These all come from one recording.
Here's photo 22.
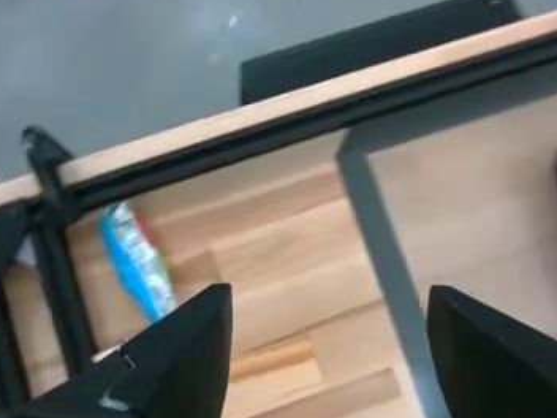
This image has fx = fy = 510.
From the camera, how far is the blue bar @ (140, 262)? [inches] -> approx. 14.5 in
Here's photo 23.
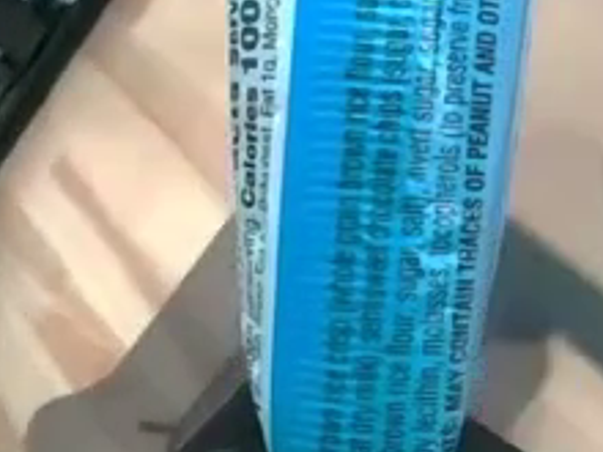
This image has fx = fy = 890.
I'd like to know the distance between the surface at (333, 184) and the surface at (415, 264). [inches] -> approx. 0.4 in
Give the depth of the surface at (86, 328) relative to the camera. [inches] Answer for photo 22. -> approx. 14.5 in
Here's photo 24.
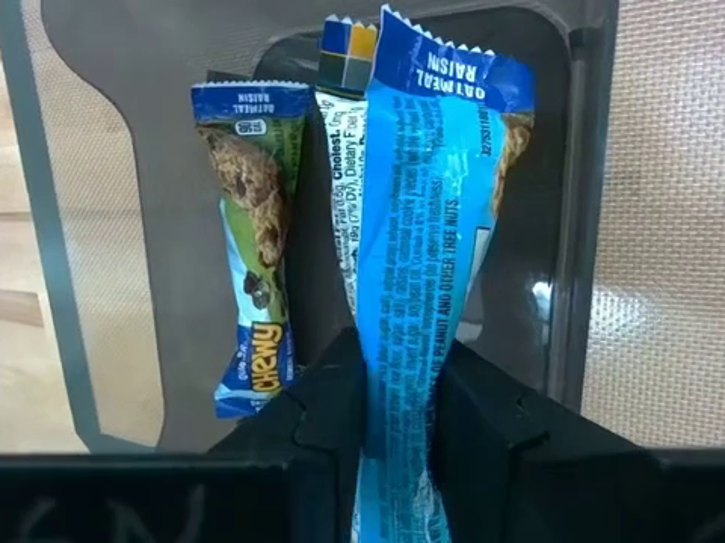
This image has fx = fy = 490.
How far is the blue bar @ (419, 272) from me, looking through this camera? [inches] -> approx. 3.3 in
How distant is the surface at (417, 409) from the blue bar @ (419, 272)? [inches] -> approx. 0.9 in
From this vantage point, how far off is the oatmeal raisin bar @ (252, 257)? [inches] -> approx. 7.0 in
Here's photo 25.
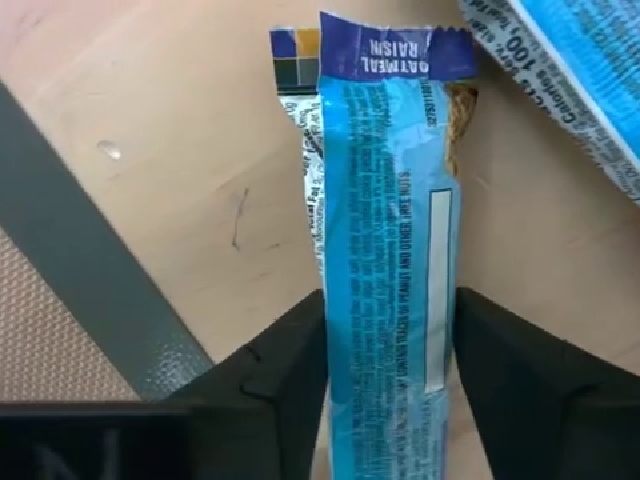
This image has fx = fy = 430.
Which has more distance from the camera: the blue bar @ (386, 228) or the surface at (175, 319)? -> the surface at (175, 319)
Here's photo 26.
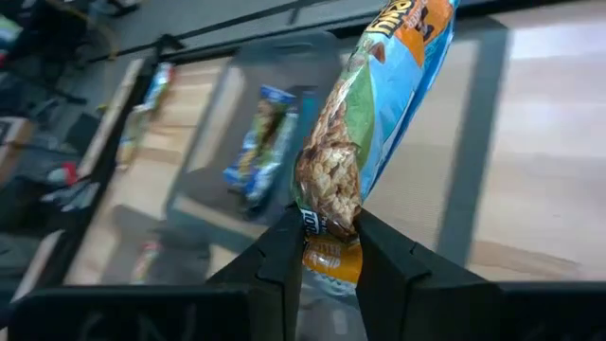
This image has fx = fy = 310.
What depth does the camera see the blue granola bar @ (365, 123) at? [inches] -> approx. 3.8 in
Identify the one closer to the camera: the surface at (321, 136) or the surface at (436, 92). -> the surface at (321, 136)
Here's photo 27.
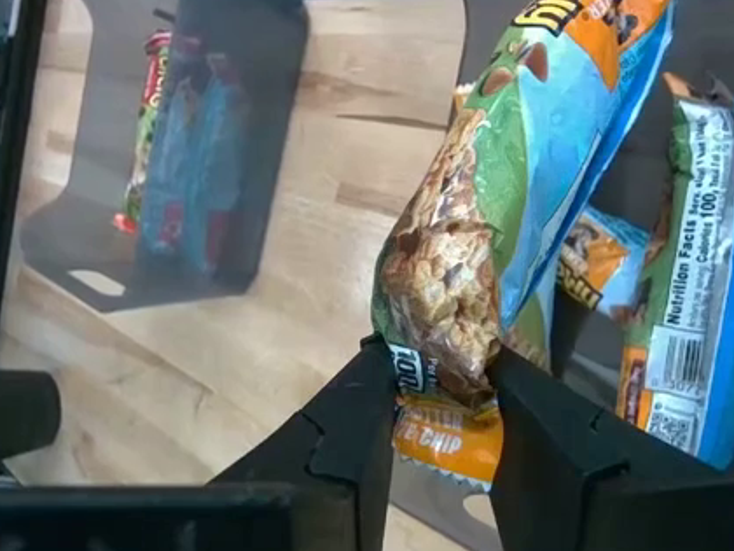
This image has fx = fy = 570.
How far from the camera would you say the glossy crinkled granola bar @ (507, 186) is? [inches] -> approx. 3.7 in
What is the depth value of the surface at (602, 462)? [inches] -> approx. 2.4 in
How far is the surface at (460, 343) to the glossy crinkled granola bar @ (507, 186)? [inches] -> approx. 1.1 in
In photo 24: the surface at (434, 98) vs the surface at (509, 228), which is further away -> the surface at (509, 228)
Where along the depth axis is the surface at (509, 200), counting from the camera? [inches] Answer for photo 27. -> approx. 3.7 in
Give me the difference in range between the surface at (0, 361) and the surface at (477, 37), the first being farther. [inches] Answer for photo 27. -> approx. 12.7 in
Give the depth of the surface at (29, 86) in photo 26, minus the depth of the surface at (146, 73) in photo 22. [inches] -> 106.6 in
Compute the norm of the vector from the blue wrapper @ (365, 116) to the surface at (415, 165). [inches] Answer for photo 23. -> approx. 0.2 in
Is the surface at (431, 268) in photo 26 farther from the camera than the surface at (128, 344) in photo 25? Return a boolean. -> false
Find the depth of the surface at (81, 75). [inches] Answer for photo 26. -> approx. 166.5 in
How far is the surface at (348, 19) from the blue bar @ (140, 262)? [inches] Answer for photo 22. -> approx. 44.2 in
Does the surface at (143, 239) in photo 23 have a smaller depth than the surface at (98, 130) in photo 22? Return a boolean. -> true
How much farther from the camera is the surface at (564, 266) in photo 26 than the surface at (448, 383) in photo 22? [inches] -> 4.3 in
